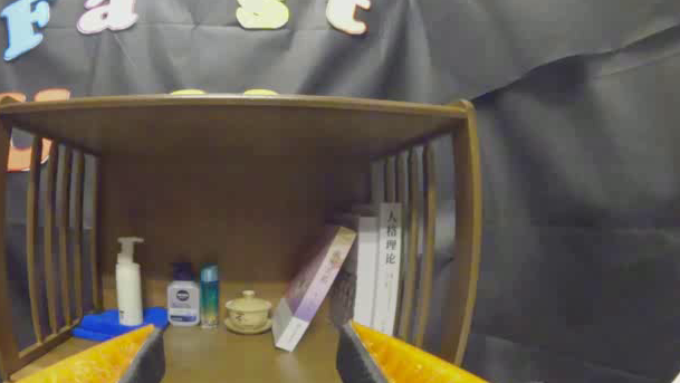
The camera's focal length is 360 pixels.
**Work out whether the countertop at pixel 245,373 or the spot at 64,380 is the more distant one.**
Of the countertop at pixel 245,373 and the spot at 64,380, the one sitting further away is the countertop at pixel 245,373.

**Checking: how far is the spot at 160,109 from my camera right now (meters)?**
The spot at 160,109 lies at roughly 0.328 meters from the camera.

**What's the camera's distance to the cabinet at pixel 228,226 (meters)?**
Measured from the camera, the cabinet at pixel 228,226 is 0.645 meters away.

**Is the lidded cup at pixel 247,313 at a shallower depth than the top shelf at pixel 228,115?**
No

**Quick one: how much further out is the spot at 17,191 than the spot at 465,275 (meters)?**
The depth offset of the spot at 17,191 relative to the spot at 465,275 is 0.342 meters.

